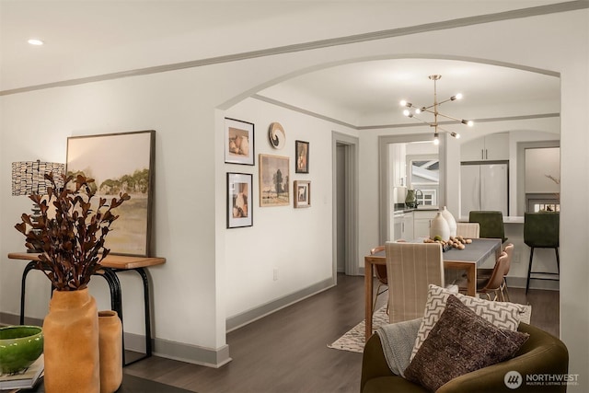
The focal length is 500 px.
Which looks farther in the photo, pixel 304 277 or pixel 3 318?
pixel 304 277

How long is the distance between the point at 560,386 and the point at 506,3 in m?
2.08

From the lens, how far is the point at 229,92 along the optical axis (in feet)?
12.4

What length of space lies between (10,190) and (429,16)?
4.22 metres

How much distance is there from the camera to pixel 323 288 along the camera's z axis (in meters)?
6.64

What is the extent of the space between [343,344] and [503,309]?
217 cm

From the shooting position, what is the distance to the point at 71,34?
3.84m

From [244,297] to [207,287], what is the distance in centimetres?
118

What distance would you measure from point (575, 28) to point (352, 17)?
1.31m

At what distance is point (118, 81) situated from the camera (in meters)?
4.26

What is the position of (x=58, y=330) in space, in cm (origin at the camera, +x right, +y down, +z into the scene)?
(-68, 39, 146)

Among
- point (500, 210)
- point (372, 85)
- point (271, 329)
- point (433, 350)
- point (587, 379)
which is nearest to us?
point (433, 350)

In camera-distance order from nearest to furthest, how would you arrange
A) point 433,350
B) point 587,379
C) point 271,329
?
point 433,350
point 587,379
point 271,329

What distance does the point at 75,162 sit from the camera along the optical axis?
4.44m

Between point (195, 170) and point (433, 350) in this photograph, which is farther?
point (195, 170)

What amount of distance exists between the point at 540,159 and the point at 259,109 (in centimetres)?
578

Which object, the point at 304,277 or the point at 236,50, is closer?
the point at 236,50

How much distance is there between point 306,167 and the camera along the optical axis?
6188 millimetres

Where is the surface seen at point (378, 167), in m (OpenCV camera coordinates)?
(1.26, -0.44, 7.53)

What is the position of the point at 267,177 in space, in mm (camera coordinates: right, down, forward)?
(-289, -206, 5371)

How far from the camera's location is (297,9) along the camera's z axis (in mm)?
3381

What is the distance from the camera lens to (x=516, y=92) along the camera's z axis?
605cm

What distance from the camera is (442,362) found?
2.15 metres
